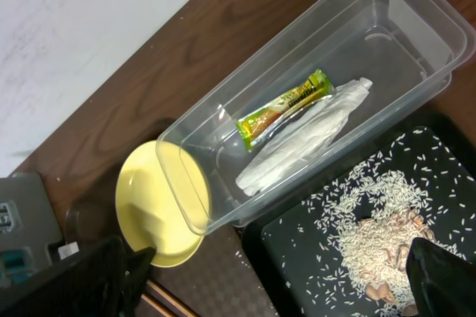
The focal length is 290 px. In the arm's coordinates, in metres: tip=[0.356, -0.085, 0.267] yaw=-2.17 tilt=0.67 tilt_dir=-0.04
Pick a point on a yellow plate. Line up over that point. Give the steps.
Yellow plate: at (152, 224)
Spot straight below the gripper: (350, 212)
Error right in the picture ≈ -0.300 m
Error up in the picture ≈ -0.028 m
Picture right, in the arm's axes = (cos(yaw), sin(yaw)) = (cos(-2.17), sin(-2.17)) = (-0.564, -0.826)
Picture up, in the arm's axes = (-sin(yaw), cos(yaw)) = (0.826, -0.564)
Move = error right × picture right + error up × picture up = -0.300 × (-0.564, -0.826) + (-0.028) × (0.826, -0.564) = (0.146, 0.264) m
Goal = tip + move = (0.356, -0.085) + (0.146, 0.264) = (0.502, 0.179) m
Distance to move = √(0.146² + 0.264²) = 0.302 m
Lined up already (within 0.02 m)? 0.302 ≥ 0.02, so no
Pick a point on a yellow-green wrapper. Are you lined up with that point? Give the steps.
Yellow-green wrapper: at (305, 93)
Spot straight below the gripper: (350, 212)
Error right in the picture ≈ -0.047 m
Error up in the picture ≈ 0.146 m
Picture right, in the arm's axes = (cos(yaw), sin(yaw)) = (cos(-2.17), sin(-2.17)) = (-0.564, -0.826)
Picture up, in the arm's axes = (-sin(yaw), cos(yaw)) = (0.826, -0.564)
Move = error right × picture right + error up × picture up = -0.047 × (-0.564, -0.826) + 0.146 × (0.826, -0.564) = (0.147, -0.044) m
Goal = tip + move = (0.356, -0.085) + (0.147, -0.044) = (0.503, -0.129) m
Distance to move = √(0.147² + (-0.044)²) = 0.153 m
Lined up (within 0.02 m)? 0.153 ≥ 0.02, so no
